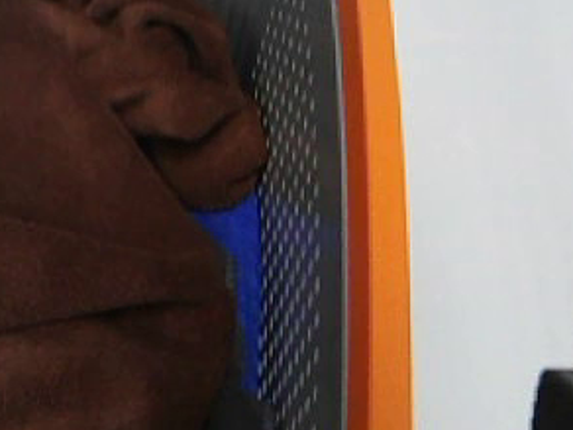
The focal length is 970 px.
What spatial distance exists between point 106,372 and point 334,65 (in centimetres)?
10.8

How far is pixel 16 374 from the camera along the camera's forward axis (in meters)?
0.27

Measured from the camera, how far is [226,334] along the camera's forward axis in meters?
0.31

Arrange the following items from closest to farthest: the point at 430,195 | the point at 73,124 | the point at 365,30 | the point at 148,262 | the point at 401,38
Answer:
1. the point at 365,30
2. the point at 148,262
3. the point at 73,124
4. the point at 430,195
5. the point at 401,38

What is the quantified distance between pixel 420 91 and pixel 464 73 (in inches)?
1.11

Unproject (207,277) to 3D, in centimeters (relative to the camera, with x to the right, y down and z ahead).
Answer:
(-2.6, 2.0, 31.5)

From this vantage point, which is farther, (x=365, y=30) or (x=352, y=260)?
(x=365, y=30)

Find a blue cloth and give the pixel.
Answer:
(238, 252)

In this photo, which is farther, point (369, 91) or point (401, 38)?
point (401, 38)

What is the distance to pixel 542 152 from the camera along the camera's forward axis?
48.8 cm

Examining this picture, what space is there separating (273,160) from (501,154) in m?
0.17

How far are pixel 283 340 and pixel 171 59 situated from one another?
12.0 centimetres

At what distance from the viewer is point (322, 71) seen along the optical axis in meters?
0.28

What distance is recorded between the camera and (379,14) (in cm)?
25.4

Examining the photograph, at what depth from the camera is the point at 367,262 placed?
21.5cm

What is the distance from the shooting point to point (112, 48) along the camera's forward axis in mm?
360

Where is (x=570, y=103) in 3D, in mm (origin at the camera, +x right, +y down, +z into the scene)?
(147, -58, 507)

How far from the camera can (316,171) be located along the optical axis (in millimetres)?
280
